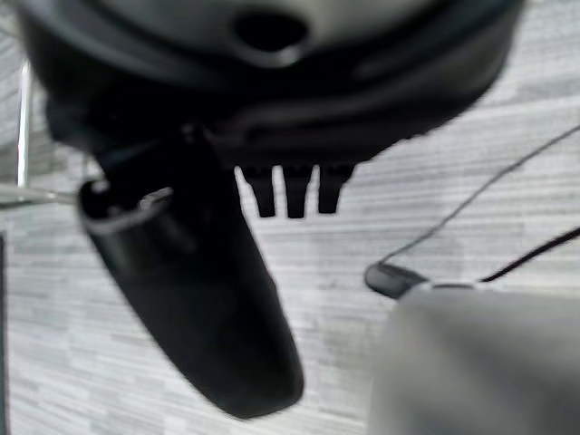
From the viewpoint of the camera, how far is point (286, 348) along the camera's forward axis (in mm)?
84

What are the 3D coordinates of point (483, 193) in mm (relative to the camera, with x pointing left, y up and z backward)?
(-395, 68, -557)

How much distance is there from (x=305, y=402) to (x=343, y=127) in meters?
0.796

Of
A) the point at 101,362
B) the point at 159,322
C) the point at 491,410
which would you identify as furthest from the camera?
the point at 101,362

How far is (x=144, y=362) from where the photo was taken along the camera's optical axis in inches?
37.20

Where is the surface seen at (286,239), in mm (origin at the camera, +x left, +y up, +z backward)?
(5, -34, -728)

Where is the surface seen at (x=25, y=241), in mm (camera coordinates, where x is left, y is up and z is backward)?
(1212, -68, -1264)

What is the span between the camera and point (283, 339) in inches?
3.24

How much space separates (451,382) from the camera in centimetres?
16.7

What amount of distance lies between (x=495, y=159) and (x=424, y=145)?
13.5 cm

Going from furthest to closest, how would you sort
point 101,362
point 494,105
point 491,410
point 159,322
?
point 101,362
point 494,105
point 491,410
point 159,322

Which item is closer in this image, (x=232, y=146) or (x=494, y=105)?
(x=232, y=146)

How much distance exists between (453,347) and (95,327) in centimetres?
126.0

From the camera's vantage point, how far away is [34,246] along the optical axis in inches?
48.52

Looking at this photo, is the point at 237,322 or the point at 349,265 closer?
the point at 237,322

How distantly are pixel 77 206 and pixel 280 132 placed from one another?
45 millimetres

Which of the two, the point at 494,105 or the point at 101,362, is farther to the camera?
the point at 101,362

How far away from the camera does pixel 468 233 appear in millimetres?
566

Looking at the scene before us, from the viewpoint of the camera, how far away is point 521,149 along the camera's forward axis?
0.539 m

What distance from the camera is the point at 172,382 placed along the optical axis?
2.896 ft

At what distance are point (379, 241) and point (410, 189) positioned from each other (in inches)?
5.23

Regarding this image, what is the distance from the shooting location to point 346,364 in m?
0.657

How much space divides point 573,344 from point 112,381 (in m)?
1.285
